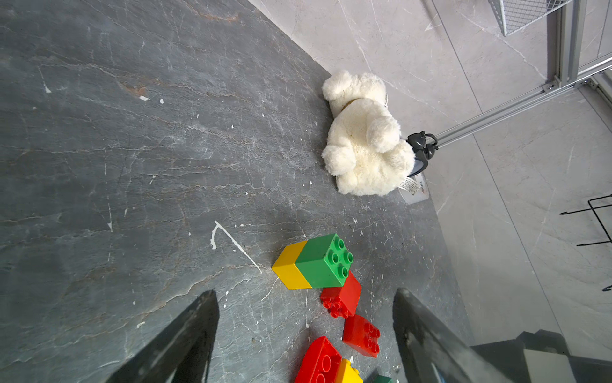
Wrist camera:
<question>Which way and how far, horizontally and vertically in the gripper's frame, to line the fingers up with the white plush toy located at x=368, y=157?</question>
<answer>Right 10.3 cm, then down 3.5 cm</answer>
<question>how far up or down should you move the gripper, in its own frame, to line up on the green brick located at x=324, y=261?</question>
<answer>Down 5.3 cm</answer>
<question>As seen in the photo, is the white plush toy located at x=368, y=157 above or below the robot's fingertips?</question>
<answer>Above</answer>
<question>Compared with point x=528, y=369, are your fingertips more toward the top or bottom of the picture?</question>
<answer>Top</answer>
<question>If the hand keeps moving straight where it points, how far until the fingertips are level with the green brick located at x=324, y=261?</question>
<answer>7.5 cm</answer>
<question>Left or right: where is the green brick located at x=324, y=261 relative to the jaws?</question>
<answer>Right</answer>
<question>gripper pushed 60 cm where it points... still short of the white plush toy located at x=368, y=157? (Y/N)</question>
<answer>N</answer>
